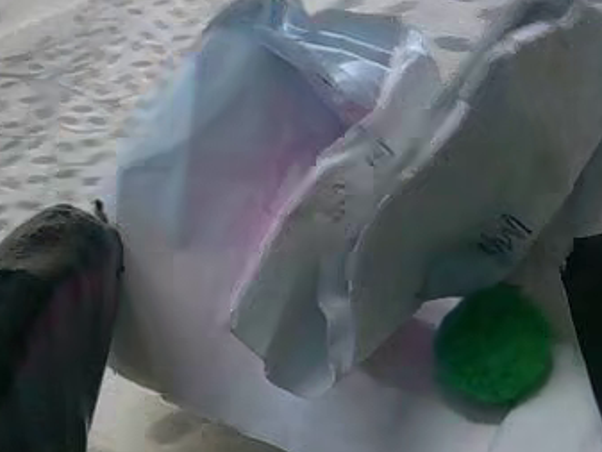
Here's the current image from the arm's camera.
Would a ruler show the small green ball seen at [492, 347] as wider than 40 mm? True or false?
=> False.
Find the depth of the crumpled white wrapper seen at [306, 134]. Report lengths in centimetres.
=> 10.6 cm.
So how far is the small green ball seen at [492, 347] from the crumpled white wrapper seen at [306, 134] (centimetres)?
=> 4.0 cm.
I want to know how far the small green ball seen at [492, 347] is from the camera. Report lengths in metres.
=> 0.099 m.
